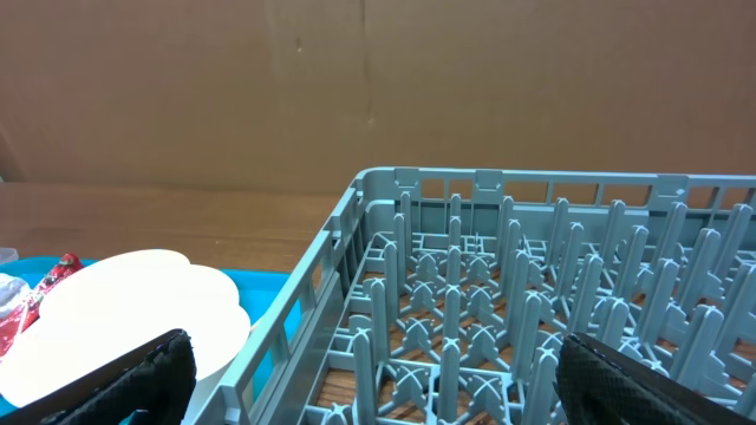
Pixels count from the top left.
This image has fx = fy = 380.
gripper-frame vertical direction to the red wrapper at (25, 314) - down
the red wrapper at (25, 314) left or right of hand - left
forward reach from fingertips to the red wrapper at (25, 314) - 21.1 centimetres
